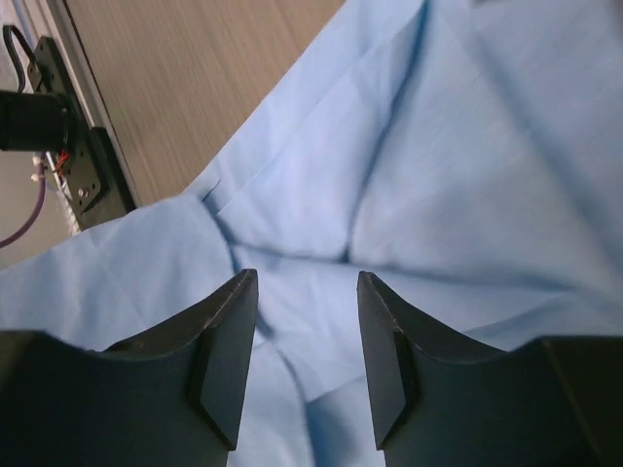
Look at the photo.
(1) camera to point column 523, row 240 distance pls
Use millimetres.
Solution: About 190 millimetres
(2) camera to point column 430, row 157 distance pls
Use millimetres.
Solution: About 210 millimetres
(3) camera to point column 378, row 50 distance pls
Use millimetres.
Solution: About 217 millimetres
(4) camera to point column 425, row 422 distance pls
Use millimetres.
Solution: About 65 millimetres
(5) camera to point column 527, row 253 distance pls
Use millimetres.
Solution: About 189 millimetres
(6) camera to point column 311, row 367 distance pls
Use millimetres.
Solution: About 282 millimetres
